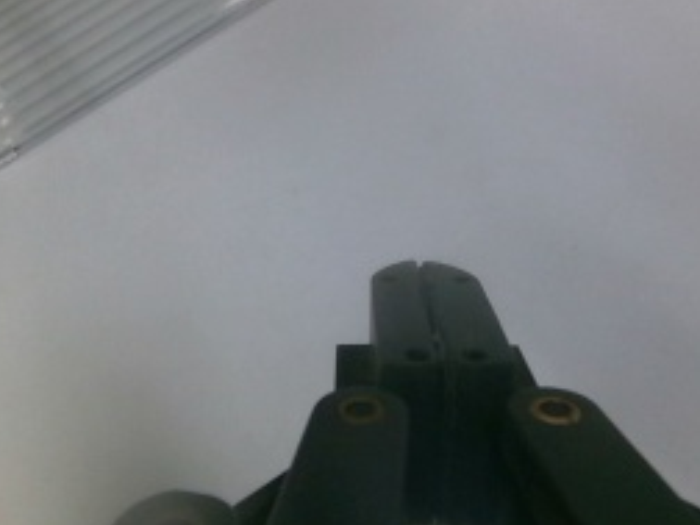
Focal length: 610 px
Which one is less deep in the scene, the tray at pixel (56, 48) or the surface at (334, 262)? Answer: The surface at (334, 262).
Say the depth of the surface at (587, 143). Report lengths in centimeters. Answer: 17.0 cm.
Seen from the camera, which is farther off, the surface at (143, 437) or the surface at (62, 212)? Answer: The surface at (62, 212).
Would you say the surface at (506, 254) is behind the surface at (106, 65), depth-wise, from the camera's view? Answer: Nope.
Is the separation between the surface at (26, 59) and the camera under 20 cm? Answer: Nope.
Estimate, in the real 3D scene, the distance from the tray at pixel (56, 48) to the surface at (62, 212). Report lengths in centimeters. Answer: 7.6 cm.
